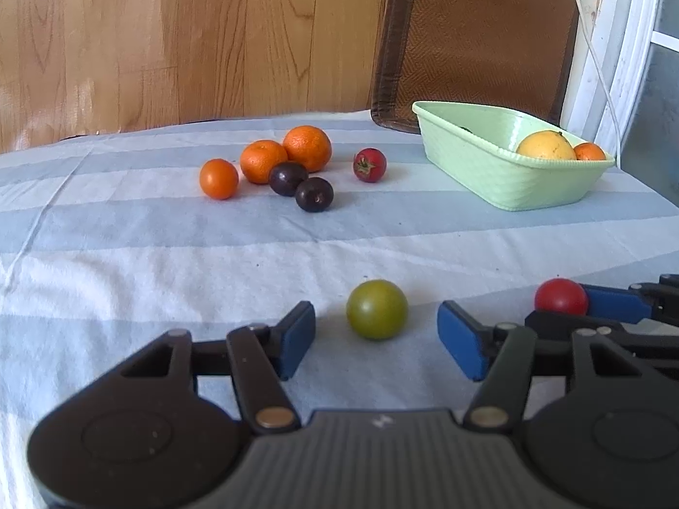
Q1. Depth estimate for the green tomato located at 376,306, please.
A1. about 0.151 meters

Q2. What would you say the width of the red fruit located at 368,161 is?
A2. about 0.027 meters

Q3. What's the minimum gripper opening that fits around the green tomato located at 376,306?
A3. about 0.027 meters

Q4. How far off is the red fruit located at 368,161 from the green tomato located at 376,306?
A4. about 0.160 meters

